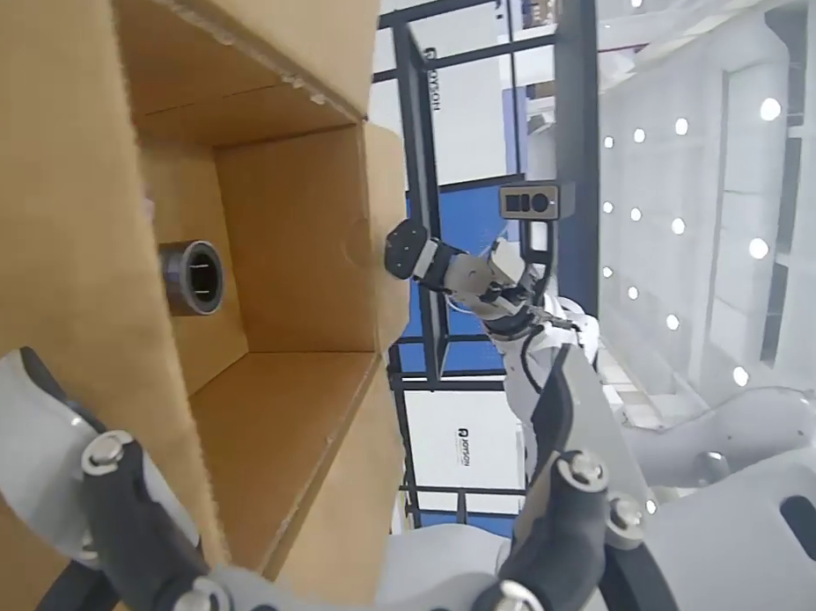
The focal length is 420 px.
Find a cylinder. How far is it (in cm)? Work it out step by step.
Pixel: (187, 293)
Opposite edges: (191, 241), (191, 315)
Size in the image = 315 - 241 = 74 px
True size ≈ 4.8 cm
Depth = focal length × true size / size in the image = 420 × 4.8 / 74 = 27.2 cm
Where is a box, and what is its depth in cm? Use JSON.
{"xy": [8, 96], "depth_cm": 9.1}
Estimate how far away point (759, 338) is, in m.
4.497
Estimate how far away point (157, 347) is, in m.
0.124
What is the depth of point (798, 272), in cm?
398.9
